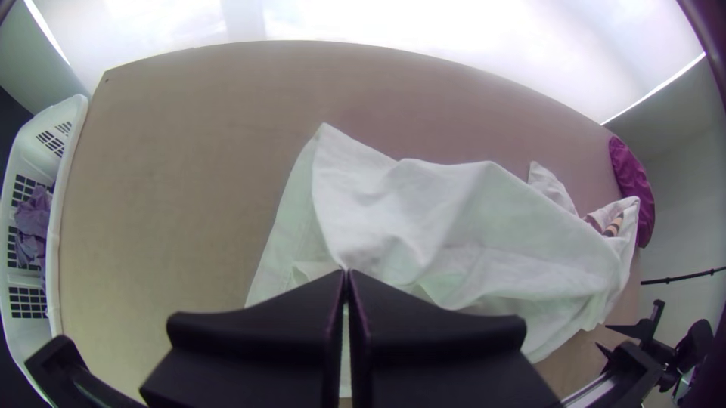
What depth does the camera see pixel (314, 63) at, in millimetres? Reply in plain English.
The z-distance from the camera to pixel (314, 63) is 283 mm.
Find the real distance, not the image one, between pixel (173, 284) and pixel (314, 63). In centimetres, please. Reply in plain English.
The actual distance between pixel (173, 284) and pixel (314, 63) is close to 29.4 cm.
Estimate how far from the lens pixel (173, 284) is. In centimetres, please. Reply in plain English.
From the viewpoint of this photo, pixel (173, 284) is 21.1 cm away.
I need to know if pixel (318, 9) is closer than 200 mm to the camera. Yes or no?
No.
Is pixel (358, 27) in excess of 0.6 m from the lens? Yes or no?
No.
